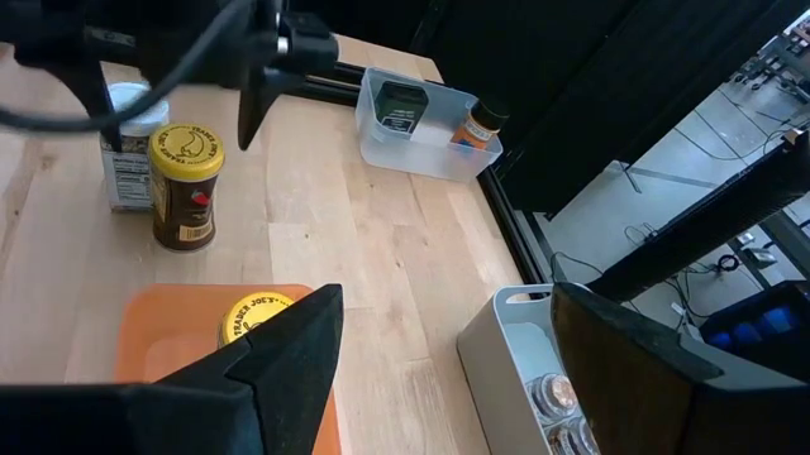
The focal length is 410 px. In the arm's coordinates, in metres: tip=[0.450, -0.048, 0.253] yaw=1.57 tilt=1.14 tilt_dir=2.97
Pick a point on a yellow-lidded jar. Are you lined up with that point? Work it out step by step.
Yellow-lidded jar: at (260, 305)
Spot straight below the gripper: below the picture
Gap right in the picture ≈ -0.050 m
Gap up in the picture ≈ 0.069 m
Picture right, in the arm's axes = (cos(yaw), sin(yaw)) = (cos(1.57), sin(1.57)) = (0.001, 1.000)
Picture up, in the arm's axes = (-sin(yaw), cos(yaw)) = (-1.000, 0.001)
Move = gap right × picture right + gap up × picture up = -0.050 × (0.001, 1.000) + 0.069 × (-1.000, 0.001) = (-0.069, -0.050) m
New position = tip + move = (0.450, -0.048) + (-0.069, -0.050) = (0.381, -0.098) m
Length of the move = √((-0.069)² + (-0.050)²) = 0.085 m
Lined up (within 0.02 m)? 0.085 ≥ 0.02, so no
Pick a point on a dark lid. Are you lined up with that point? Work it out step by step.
Dark lid: at (490, 113)
Spot straight below the gripper: below the picture
Gap right in the picture ≈ 0.147 m
Gap up in the picture ≈ 0.387 m
Picture right, in the arm's axes = (cos(yaw), sin(yaw)) = (cos(1.57), sin(1.57)) = (0.001, 1.000)
Picture up, in the arm's axes = (-sin(yaw), cos(yaw)) = (-1.000, 0.001)
Move = gap right × picture right + gap up × picture up = 0.147 × (0.001, 1.000) + 0.387 × (-1.000, 0.001) = (-0.387, 0.147) m
New position = tip + move = (0.450, -0.048) + (-0.387, 0.147) = (0.063, 0.099) m
Length of the move = √((-0.387)² + 0.147²) = 0.414 m
Lined up (within 0.02 m)? 0.414 ≥ 0.02, so no
